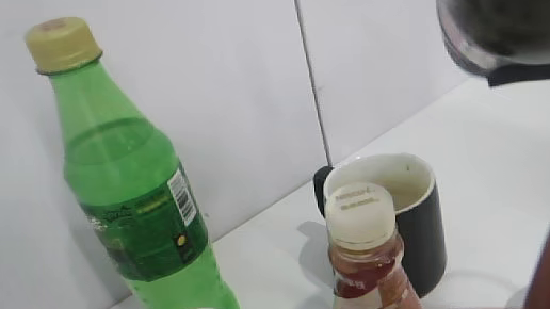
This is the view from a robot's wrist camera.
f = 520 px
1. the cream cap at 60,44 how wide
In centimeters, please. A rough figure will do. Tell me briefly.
My estimate is 3 cm.
